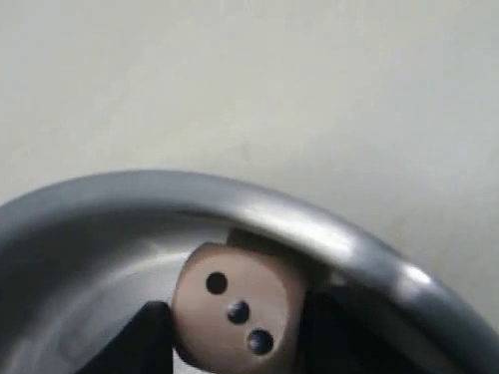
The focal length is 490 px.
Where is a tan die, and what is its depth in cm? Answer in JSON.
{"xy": [238, 298], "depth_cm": 10.6}
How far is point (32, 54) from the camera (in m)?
0.17
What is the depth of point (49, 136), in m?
0.17
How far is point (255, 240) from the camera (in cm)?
11.1
